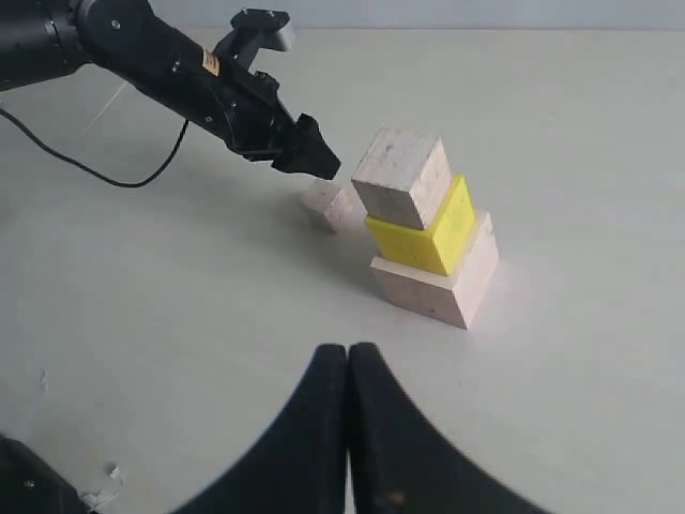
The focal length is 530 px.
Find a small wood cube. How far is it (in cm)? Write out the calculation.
Pixel: (402, 176)
Opposite edges: (389, 222), (415, 133)
Size in pixels = sqrt((415 - 389)**2 + (222 - 133)**2) = 93 px
True size ~ 6.8 cm
Distance = focal length * true size / size in pixels = 530 * 6.8 / 93 = 38.8 cm
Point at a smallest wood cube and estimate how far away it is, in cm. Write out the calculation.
Pixel: (326, 202)
Opposite edges: (306, 191), (344, 217)
Size in pixels = sqrt((344 - 306)**2 + (217 - 191)**2) = 46 px
True size ~ 5.2 cm
Distance = focal length * true size / size in pixels = 530 * 5.2 / 46 = 59.9 cm
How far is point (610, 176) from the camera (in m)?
0.520
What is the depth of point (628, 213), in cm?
49.3
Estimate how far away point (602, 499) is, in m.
0.381
